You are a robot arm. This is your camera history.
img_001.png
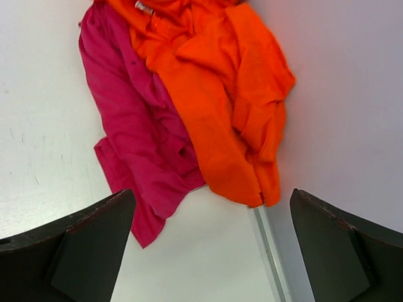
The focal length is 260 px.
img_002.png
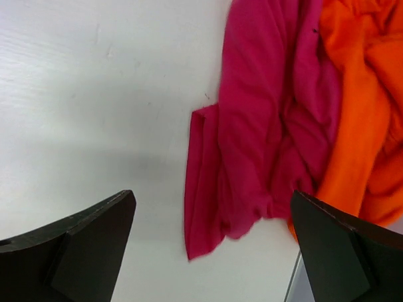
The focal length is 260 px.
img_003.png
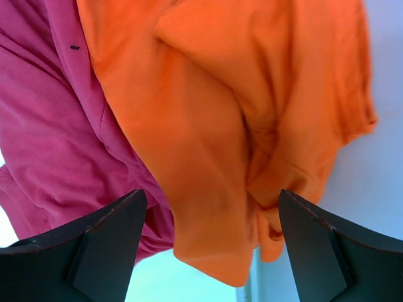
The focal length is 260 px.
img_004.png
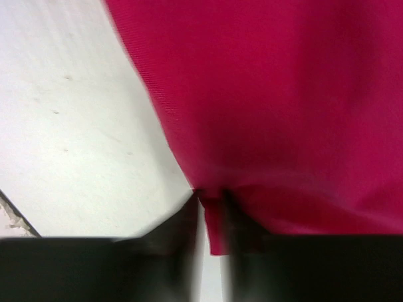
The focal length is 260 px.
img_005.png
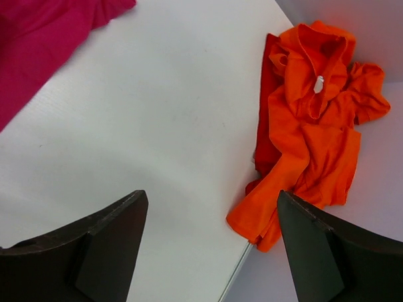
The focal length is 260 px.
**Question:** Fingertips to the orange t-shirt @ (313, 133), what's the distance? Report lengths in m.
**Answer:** 0.367

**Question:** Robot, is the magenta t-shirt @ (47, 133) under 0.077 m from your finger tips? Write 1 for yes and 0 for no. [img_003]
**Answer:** 0

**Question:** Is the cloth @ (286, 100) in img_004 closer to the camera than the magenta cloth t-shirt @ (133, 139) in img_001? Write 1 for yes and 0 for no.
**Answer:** 1

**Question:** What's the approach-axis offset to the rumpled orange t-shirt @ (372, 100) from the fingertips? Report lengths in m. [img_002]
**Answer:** 0.107

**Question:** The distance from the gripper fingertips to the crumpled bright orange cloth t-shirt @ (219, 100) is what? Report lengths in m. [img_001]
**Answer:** 0.218

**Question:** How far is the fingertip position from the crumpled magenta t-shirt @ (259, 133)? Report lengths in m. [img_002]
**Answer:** 0.107

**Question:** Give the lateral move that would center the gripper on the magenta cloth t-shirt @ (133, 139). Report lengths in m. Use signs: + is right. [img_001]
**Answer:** -0.100

